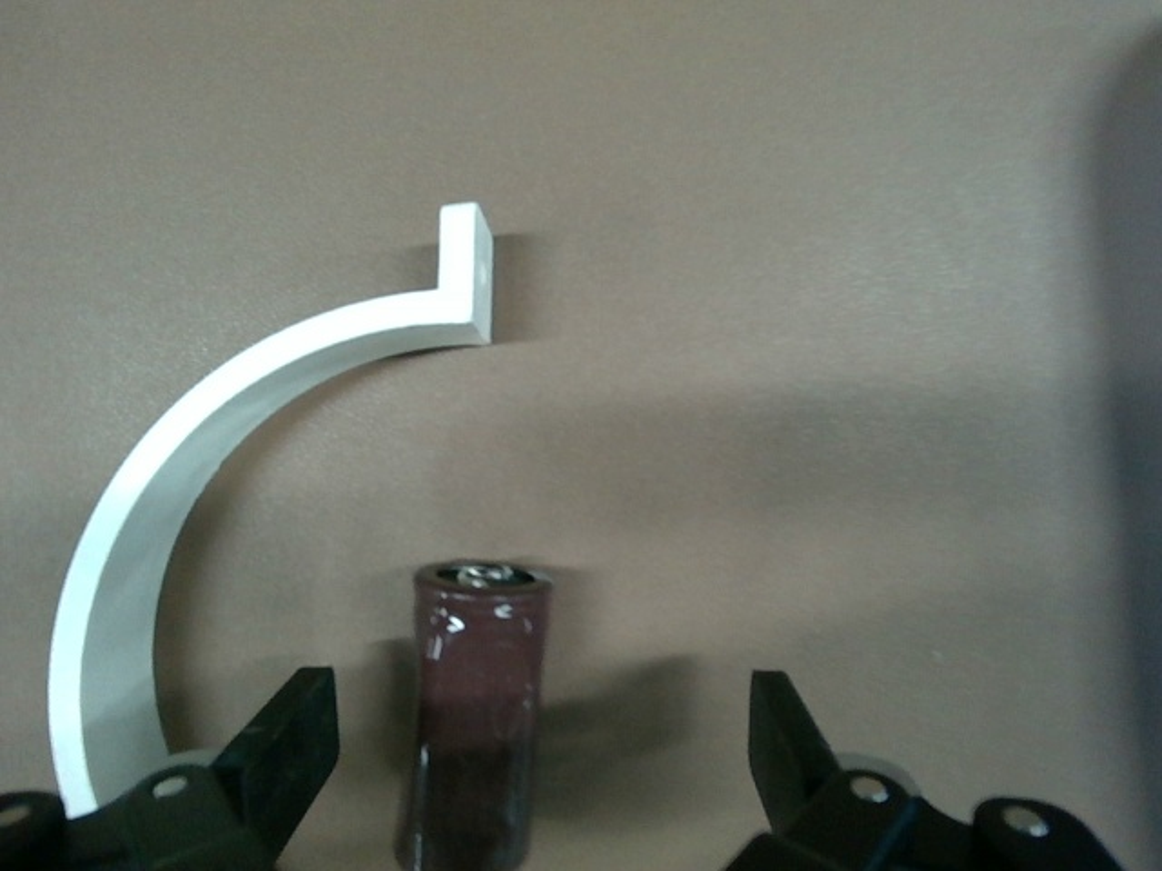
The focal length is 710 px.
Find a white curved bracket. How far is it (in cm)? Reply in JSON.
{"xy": [200, 472], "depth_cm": 15.4}
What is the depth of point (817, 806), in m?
0.101
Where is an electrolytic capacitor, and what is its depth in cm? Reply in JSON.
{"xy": [478, 708], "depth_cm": 14.2}
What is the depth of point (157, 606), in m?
0.161
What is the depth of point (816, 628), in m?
0.167
